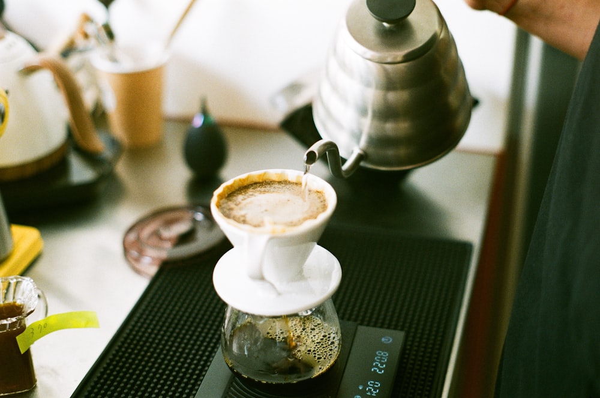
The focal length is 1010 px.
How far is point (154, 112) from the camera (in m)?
1.387
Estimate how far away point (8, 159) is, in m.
1.200
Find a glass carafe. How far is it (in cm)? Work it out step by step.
Position in the image: (282, 344)
Edges: (222, 349), (339, 339)
Size in pixels = √((339 - 222)² + (349 - 339)²) = 117 px
Actual size ≈ 10.7 cm
Distance from the camera = focal length × actual size / size in pixels = 1010 × 10.7 / 117 = 92.4 cm
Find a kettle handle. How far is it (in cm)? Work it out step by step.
Position in the image: (71, 99)
Edges: (41, 53), (99, 152)
Size in pixels = √((99 - 41)² + (152 - 53)²) = 115 px
Actual size ≈ 13.4 cm
Distance from the camera = focal length × actual size / size in pixels = 1010 × 13.4 / 115 = 117.7 cm
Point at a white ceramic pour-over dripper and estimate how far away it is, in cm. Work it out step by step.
Position in the image: (275, 256)
Edges: (273, 170), (276, 314)
Size in pixels = √((276 - 273)² + (314 - 170)²) = 144 px
Actual size ≈ 12.2 cm
Distance from the camera = focal length × actual size / size in pixels = 1010 × 12.2 / 144 = 85.6 cm
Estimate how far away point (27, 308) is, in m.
0.957
